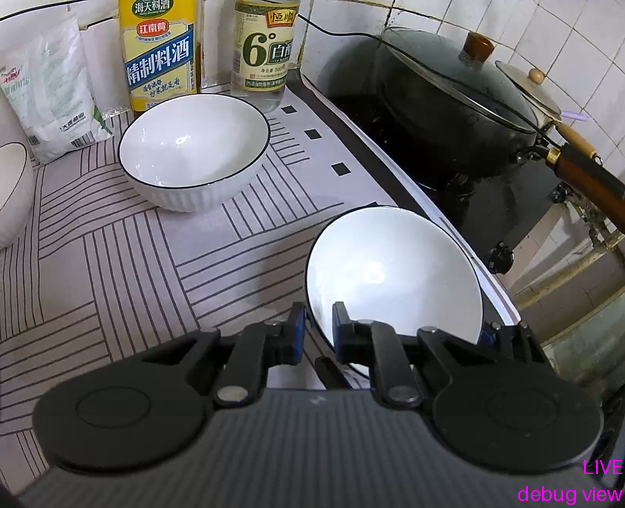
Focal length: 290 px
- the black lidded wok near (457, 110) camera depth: 26.2 cm
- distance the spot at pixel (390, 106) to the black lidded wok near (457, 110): 9.3 cm
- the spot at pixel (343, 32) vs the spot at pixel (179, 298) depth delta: 17.6 cm
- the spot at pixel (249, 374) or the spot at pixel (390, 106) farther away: The spot at pixel (390, 106)
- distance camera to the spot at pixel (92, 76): 21.8 cm
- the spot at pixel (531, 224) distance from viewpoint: 49.2 cm
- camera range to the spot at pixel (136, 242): 20.3 cm
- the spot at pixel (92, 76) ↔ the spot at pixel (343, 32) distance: 35.9 cm
